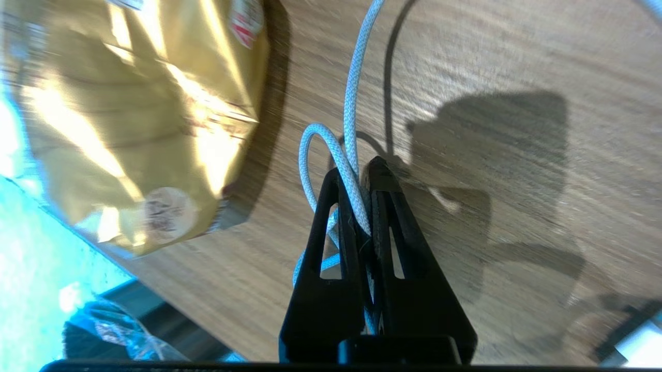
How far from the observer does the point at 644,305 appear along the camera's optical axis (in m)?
0.13

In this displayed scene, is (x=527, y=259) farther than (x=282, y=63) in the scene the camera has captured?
No

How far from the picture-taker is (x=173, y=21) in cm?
13.4

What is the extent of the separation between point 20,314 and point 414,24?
141.8 centimetres

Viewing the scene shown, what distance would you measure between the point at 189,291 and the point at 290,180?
0.11 m

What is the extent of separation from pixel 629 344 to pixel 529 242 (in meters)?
0.06

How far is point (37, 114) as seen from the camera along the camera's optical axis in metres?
0.14

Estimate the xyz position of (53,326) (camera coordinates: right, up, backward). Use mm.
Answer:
(-828, -414, -980)

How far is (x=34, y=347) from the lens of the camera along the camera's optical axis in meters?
1.03

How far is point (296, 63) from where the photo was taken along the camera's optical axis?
168mm

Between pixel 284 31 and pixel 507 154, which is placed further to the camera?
pixel 284 31

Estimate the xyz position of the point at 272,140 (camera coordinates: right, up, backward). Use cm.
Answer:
(-3.2, 2.5, -17.9)

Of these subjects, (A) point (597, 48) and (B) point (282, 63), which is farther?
(B) point (282, 63)

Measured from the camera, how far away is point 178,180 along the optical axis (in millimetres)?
147

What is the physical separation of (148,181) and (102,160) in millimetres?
20

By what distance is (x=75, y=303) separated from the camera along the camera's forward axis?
399 millimetres

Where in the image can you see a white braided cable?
[352,103]

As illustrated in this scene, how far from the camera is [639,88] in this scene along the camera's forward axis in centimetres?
12.4

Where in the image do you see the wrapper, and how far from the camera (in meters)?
(139, 114), 0.140 meters
